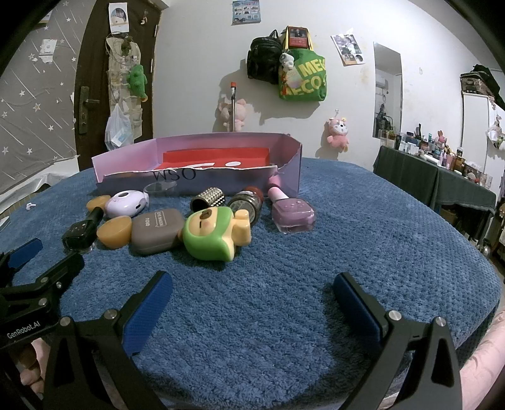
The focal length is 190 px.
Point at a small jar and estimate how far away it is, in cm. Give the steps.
Location: (249, 200)
Opposite edges: (236, 194), (260, 211)
Span in pixels = √((260 - 236)² + (211 - 194)²) = 29 px
True span ≈ 2.7 cm
Depth = focal length × true span / span in pixels = 190 × 2.7 / 29 = 17.7 cm
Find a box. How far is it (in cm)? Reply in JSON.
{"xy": [274, 155], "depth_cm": 41.3}
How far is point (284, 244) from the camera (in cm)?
15.3
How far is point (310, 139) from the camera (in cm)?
129.4
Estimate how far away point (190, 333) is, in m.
0.08
